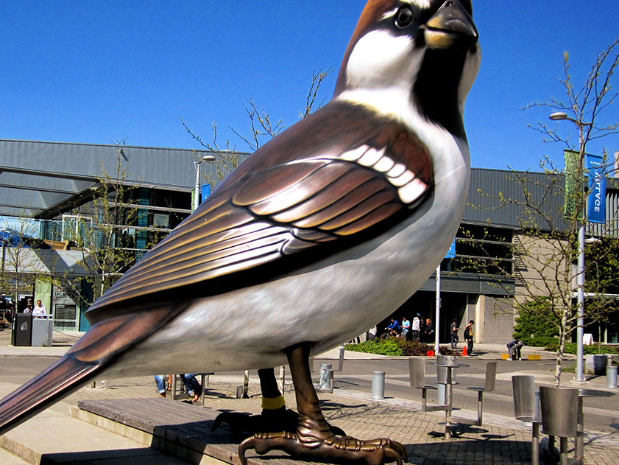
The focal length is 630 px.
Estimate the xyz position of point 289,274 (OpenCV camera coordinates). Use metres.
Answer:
(-0.12, 0.25, 3.76)

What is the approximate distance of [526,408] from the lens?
724cm

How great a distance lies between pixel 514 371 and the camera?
22.4m

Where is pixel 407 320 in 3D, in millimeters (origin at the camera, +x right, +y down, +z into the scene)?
(5709, 5202, 37140)

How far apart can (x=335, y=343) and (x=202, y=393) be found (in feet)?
21.3

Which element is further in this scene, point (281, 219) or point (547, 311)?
point (547, 311)

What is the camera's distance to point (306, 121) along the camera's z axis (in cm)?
437

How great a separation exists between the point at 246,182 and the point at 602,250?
13403mm

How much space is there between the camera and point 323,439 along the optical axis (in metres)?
4.09

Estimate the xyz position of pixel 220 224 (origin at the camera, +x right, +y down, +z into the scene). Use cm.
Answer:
(-55, -5, 384)

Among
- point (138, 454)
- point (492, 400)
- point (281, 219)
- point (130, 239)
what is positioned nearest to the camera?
point (281, 219)

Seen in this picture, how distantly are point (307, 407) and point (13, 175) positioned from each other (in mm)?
33329

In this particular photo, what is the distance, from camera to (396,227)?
3.83 m

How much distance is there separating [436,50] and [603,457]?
6.11 metres

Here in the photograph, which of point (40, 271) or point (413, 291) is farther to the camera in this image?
point (40, 271)

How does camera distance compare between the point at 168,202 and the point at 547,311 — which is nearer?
the point at 547,311

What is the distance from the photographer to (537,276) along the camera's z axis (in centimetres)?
3884

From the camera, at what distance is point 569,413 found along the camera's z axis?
18.4 ft

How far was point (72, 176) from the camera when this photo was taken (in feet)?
99.4

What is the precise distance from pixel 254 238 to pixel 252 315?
1.61 ft

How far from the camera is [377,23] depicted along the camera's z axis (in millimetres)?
4278

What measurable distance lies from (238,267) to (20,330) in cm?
2183

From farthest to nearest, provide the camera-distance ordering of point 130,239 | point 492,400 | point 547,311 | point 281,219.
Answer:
1. point 130,239
2. point 492,400
3. point 547,311
4. point 281,219
